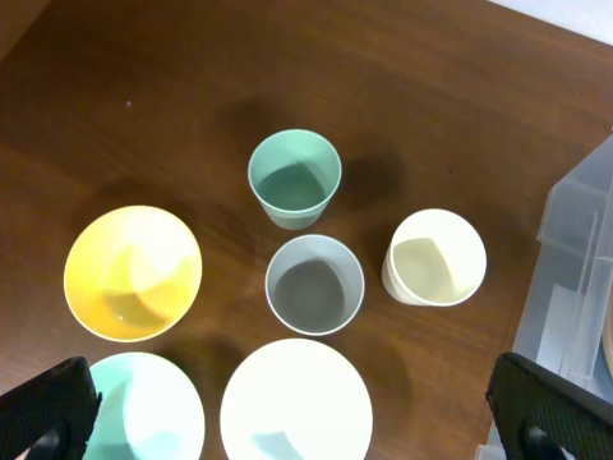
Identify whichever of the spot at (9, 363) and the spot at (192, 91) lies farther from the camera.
spot at (192, 91)
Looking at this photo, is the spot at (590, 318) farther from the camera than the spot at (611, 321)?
no
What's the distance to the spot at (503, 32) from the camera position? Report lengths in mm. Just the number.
502
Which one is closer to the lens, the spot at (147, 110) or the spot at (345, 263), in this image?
spot at (345, 263)
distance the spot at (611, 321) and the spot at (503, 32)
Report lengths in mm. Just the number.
351
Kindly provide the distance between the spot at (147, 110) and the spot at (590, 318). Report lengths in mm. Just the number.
451
